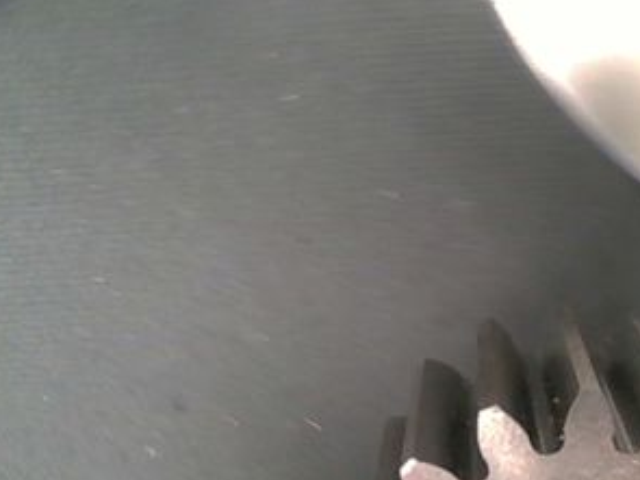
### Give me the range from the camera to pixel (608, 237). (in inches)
About 5.0 inches from the camera.

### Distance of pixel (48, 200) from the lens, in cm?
I'd estimate 13.9 centimetres.

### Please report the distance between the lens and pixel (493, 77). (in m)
I'd say 0.127 metres.

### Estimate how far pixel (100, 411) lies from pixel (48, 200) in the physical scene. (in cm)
Close to 3.4 centimetres.

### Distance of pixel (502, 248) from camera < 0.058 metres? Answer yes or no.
no

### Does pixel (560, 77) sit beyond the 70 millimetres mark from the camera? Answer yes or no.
yes

